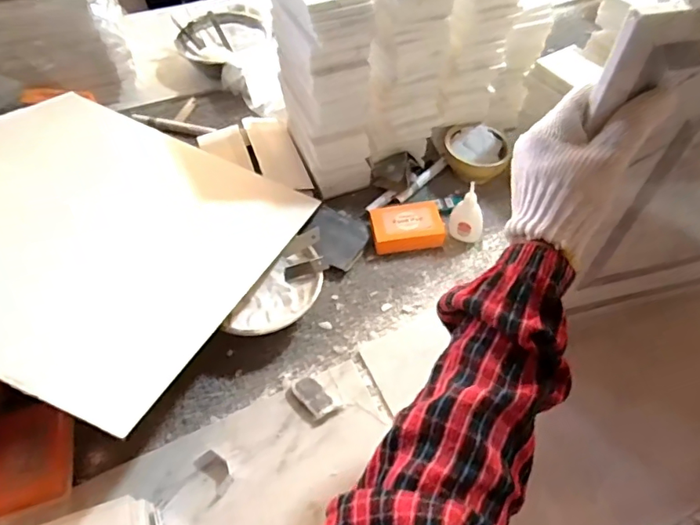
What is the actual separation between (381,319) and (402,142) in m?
0.27

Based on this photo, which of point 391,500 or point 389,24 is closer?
point 391,500

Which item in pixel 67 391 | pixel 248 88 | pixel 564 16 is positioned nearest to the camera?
pixel 67 391

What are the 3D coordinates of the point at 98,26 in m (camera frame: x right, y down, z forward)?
(-0.361, -0.343, 0.761)

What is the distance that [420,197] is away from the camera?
74.9 centimetres

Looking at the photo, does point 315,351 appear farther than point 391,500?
Yes

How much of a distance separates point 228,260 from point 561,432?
0.40 meters

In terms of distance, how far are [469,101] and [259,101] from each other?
34.7 centimetres

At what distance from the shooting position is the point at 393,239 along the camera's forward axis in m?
0.67

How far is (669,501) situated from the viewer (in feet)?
1.57

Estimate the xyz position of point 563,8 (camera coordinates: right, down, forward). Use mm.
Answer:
(480, -573, 1099)

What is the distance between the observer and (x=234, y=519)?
0.48 meters

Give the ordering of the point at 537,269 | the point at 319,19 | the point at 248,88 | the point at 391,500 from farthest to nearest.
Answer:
the point at 248,88, the point at 319,19, the point at 537,269, the point at 391,500

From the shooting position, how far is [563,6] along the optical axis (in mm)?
1101

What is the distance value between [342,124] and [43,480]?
0.49 meters

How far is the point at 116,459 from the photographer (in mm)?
533

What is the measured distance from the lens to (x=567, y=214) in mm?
315

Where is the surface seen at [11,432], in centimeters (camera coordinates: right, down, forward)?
(-30.2, 15.2, 48.5)

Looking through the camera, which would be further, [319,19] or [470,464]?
[319,19]

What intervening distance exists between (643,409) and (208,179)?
1.921 feet

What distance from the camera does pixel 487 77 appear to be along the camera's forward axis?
0.71 metres

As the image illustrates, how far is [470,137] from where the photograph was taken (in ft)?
2.48

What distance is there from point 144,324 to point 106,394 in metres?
0.09
